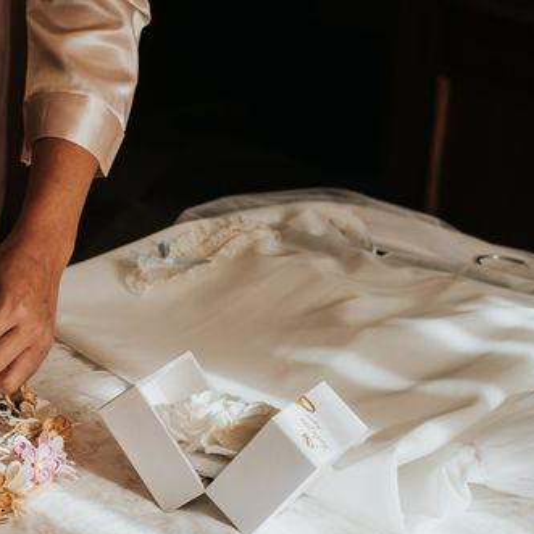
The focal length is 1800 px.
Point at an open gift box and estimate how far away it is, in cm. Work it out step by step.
Pixel: (242, 471)
Edge pixels: (110, 429), (355, 442)
Size in the image = sqrt((355 - 110)^2 + (442 - 429)^2) = 245 px
Actual size: about 15.7 cm
Depth = focal length * actual size / size in the image = 1800 * 15.7 / 245 = 115.3 cm
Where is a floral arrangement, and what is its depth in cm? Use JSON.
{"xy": [15, 458], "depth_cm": 120.4}
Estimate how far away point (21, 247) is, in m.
1.264
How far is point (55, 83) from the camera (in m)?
1.401
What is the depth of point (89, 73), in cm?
140.5
